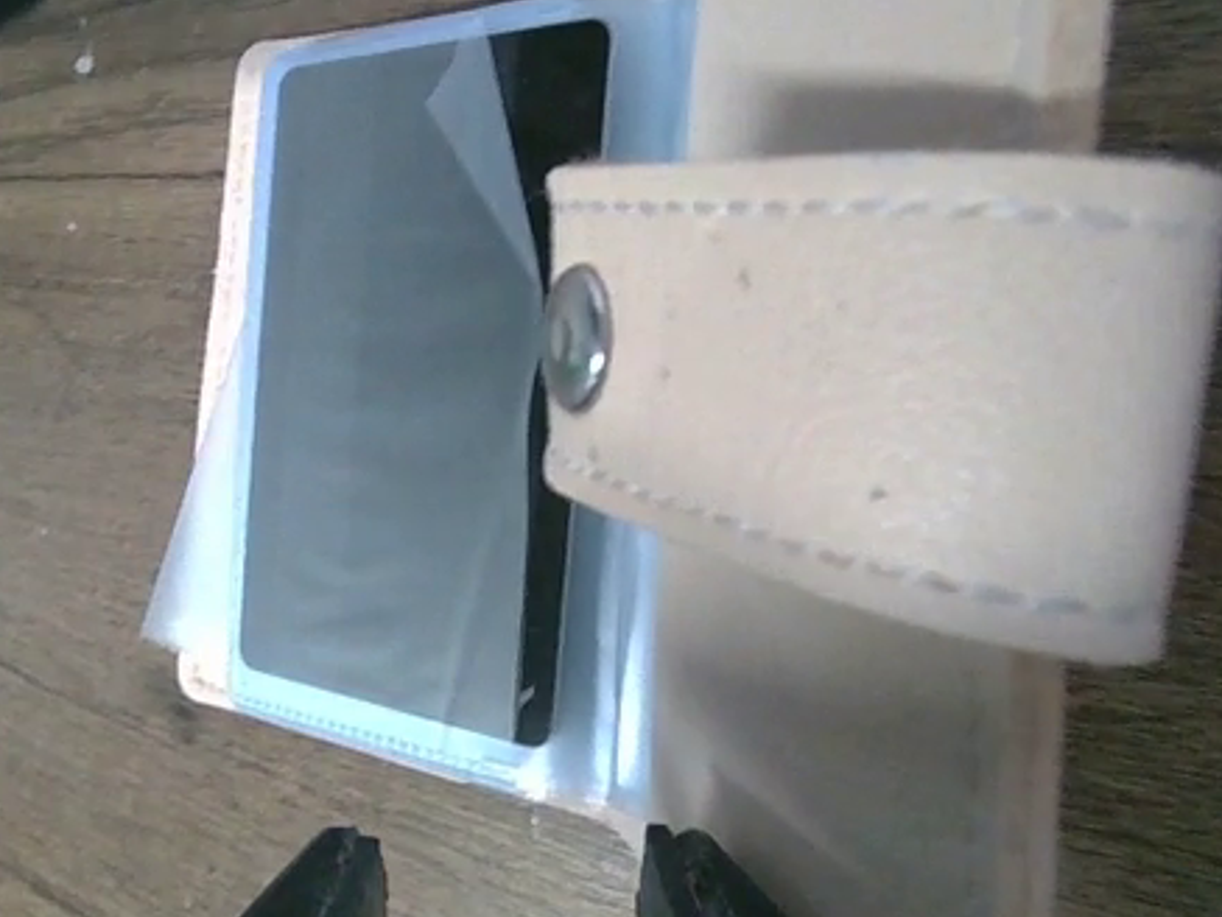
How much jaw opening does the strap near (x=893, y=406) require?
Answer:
2 cm
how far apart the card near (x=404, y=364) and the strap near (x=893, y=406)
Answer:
10 cm
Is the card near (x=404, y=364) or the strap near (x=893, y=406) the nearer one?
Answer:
the strap
